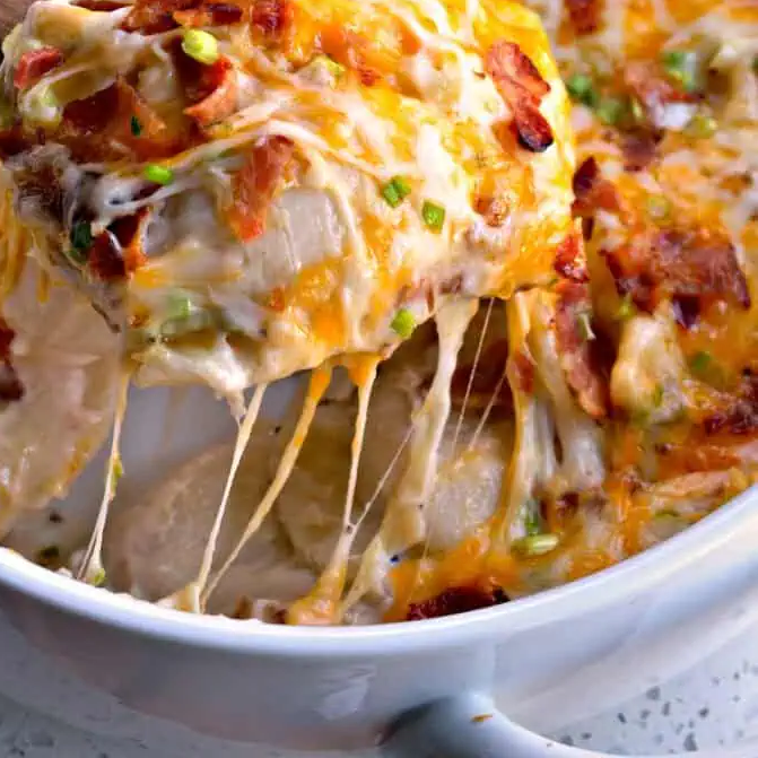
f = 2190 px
real length of the bacon bit at pixel (677, 268)?
[A] 2.5 centimetres
[B] 1.3 centimetres
[C] 4.8 centimetres
[D] 9.3 centimetres
Answer: [A] 2.5 centimetres
What's the range from the camera to the bacon bit at pixel (677, 268)?
[A] 67.0 centimetres
[B] 39.3 centimetres
[C] 114.1 centimetres
Answer: [B] 39.3 centimetres
